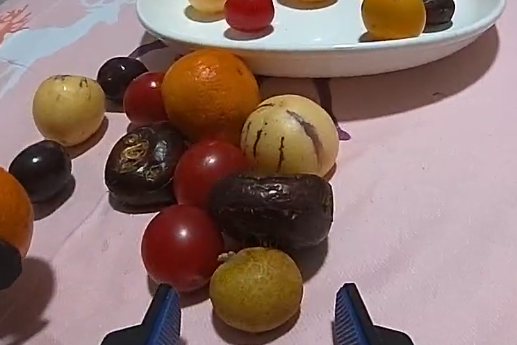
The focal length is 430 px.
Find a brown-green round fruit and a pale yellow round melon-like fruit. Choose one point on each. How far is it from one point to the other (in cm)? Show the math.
Brown-green round fruit: pixel (258, 285), depth ≈ 12.5 cm
Pale yellow round melon-like fruit: pixel (289, 135), depth ≈ 16.1 cm
Offset in the image plane ≈ 5.0 cm
Depth offset = 16.1 - 12.5 = 3.6 cm
Total distance = √(offset in the image plane² + depth offset²) = √(5.0² + 3.6²) = 6.2 cm
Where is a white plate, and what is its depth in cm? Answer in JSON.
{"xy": [312, 56], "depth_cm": 18.7}
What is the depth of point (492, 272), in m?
0.136
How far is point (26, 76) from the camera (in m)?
0.294
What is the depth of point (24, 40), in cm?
34.7
